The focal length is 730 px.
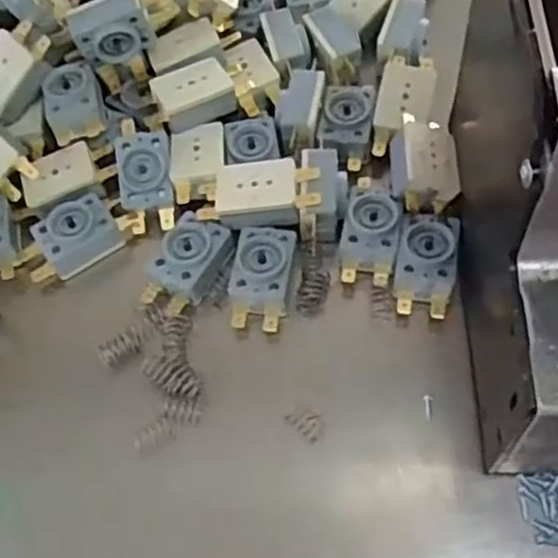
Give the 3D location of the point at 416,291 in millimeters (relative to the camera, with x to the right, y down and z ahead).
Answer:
(61, 6, 327)

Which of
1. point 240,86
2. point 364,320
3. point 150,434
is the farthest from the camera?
point 240,86

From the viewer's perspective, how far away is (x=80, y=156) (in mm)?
364

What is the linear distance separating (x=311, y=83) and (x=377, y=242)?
3.76 inches

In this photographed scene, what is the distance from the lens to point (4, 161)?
1.175 feet

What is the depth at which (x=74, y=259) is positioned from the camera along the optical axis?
1.156 feet

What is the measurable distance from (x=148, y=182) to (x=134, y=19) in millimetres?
81

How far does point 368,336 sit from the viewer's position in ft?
1.105

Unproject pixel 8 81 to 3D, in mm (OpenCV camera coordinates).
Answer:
(-135, -98, 360)

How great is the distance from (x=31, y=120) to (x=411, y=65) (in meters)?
0.202

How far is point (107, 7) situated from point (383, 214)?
0.170m

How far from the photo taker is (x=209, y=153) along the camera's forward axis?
1.183 feet

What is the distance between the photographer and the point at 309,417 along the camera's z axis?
0.310 meters

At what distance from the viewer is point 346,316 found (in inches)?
13.55

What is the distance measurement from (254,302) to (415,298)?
7.2cm

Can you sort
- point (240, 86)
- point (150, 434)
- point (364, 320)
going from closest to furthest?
point (150, 434), point (364, 320), point (240, 86)

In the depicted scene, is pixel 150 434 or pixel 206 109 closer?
pixel 150 434

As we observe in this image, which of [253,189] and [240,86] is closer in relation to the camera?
[253,189]

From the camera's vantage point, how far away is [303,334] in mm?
342

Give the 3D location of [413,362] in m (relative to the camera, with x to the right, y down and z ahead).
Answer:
(0.061, 0.038, 0.331)

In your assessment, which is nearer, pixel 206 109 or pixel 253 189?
pixel 253 189

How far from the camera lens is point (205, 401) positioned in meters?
0.323

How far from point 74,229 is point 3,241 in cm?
3.6
